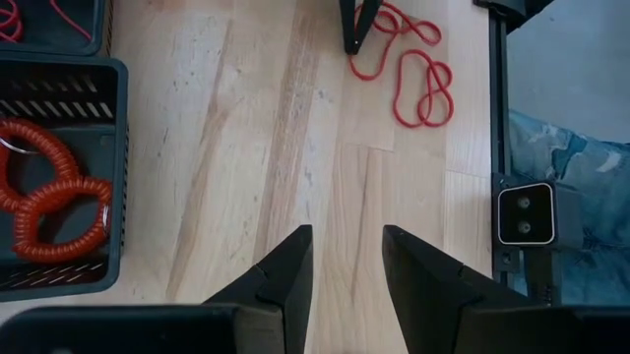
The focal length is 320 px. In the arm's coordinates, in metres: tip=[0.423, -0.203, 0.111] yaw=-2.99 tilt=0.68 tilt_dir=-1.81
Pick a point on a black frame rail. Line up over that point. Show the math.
Black frame rail: at (497, 118)
Going straight down, the gripper lands at: (284, 251)
Error right in the image ≈ 0.186 m
Error up in the image ≈ 0.117 m
Image right, in the arm's axes = (cos(yaw), sin(yaw)) = (cos(-2.99), sin(-2.99)) = (-0.989, -0.151)
Image up, in the arm's axes = (-sin(yaw), cos(yaw)) = (0.151, -0.989)
Move = error right × image right + error up × image up = 0.186 × (-0.989, -0.151) + 0.117 × (0.151, -0.989) = (-0.166, -0.144) m
Goal = tip + move = (0.423, -0.203) + (-0.166, -0.144) = (0.257, -0.347) m
Distance to move = √((-0.166)² + (-0.144)²) = 0.220 m
Lined up before moving (within 0.02 m)? 0.220 ≥ 0.02, so no
